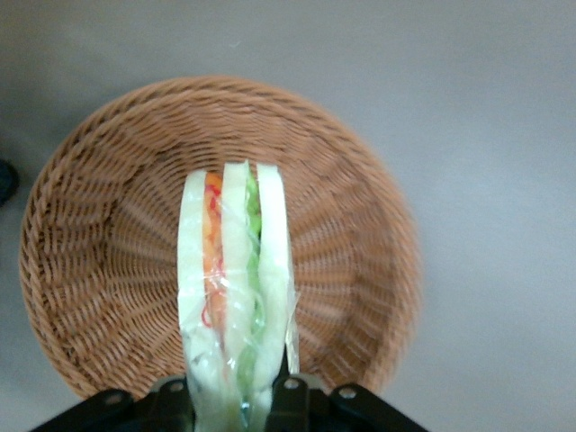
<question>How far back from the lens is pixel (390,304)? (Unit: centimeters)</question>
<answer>About 25.7 cm from the camera.</answer>
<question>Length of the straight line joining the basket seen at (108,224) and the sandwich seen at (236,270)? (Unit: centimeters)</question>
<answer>The distance is about 19.2 cm.</answer>
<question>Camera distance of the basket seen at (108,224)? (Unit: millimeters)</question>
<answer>Roughly 273 mm.</answer>
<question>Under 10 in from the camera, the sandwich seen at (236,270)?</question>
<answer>Yes.</answer>
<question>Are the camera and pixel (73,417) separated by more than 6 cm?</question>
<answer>Yes.</answer>
